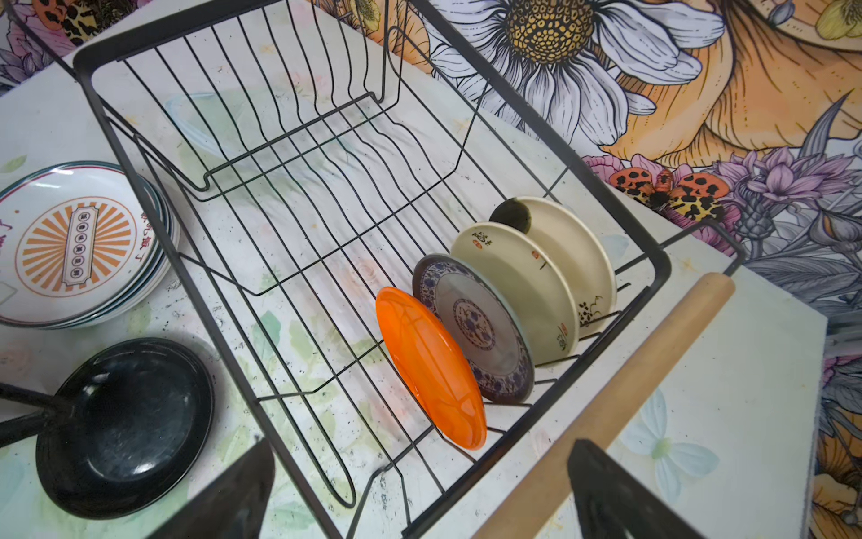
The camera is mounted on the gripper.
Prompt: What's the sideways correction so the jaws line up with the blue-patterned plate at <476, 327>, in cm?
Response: 5.5 cm to the right.

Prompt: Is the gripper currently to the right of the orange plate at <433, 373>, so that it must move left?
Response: No.

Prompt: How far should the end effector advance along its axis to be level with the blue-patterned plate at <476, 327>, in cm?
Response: Approx. 17.9 cm.

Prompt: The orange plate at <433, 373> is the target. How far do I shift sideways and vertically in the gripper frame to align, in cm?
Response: 1.2 cm to the right, 8.6 cm down.

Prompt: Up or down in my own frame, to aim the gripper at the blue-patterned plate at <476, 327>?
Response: Down.

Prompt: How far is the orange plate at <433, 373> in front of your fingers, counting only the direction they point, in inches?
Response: Approx. 5.2 in.

